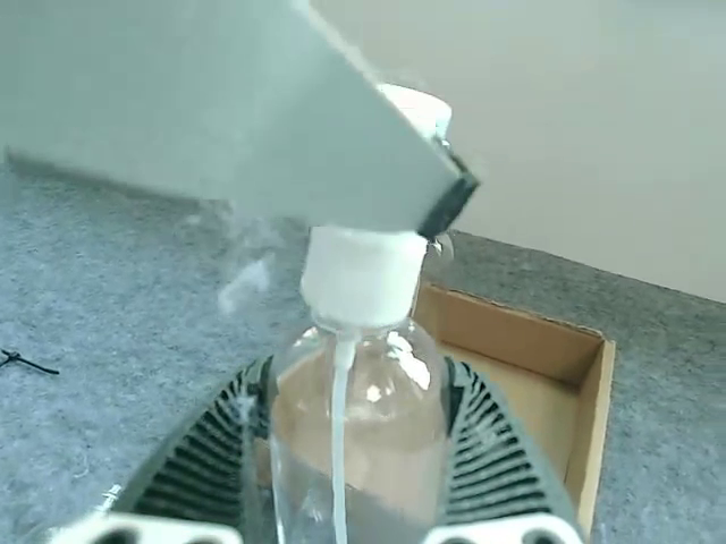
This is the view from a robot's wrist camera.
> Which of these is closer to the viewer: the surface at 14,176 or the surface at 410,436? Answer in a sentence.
Weighing the surface at 14,176 against the surface at 410,436 for camera distance, the nearer is the surface at 410,436.
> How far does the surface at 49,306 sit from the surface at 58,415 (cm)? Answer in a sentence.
Going straight from the surface at 58,415 to the surface at 49,306 covers 11.0cm.
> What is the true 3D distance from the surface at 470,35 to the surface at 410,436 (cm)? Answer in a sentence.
The straight-line distance between the surface at 470,35 and the surface at 410,436 is 38.5cm.
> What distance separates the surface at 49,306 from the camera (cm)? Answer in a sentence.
From where the picture was taken, the surface at 49,306 is about 35.5cm away.
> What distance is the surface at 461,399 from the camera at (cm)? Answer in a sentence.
The depth of the surface at 461,399 is 10.3cm.
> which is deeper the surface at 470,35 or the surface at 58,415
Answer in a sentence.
Between the surface at 470,35 and the surface at 58,415, the greater distance from the camera belongs to the surface at 470,35.
